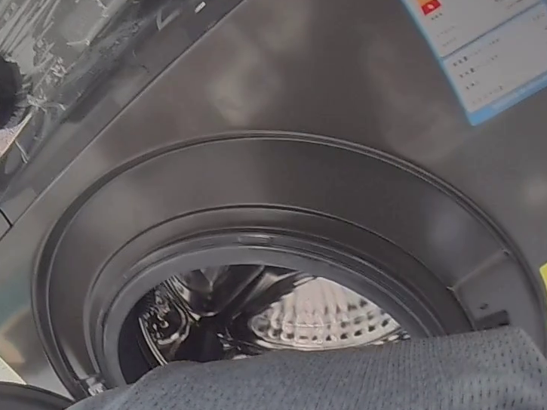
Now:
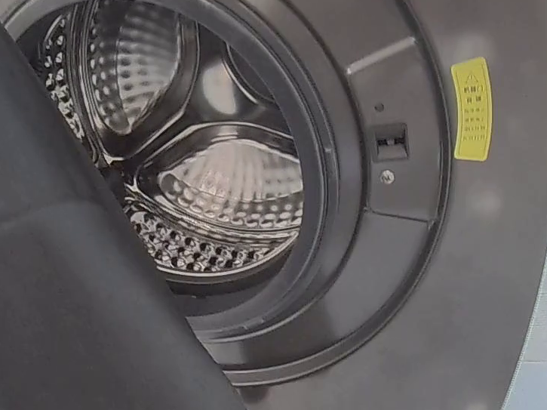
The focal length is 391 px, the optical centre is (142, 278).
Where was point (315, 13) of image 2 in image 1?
[417, 248]
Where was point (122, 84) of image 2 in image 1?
hidden
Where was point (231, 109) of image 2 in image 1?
hidden
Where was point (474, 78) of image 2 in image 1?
out of view
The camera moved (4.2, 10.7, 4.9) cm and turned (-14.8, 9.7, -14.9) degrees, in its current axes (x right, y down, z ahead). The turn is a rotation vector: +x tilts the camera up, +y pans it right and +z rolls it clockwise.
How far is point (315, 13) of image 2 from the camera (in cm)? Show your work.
Same point in image 1: (417, 248)
Lens distortion: too large to triangulate
Depth ≈ 17.3 cm
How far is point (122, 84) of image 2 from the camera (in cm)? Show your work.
Same point in image 1: hidden, so can't triangulate
Depth ≈ 57.8 cm
